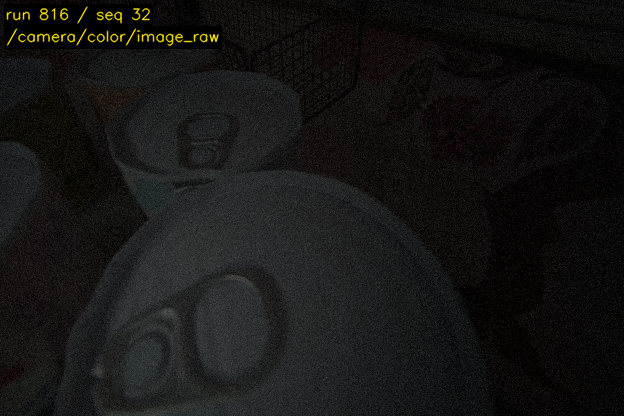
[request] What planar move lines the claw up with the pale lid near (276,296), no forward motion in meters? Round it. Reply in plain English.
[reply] The move is 0.00 m to the right and 0.04 m up.
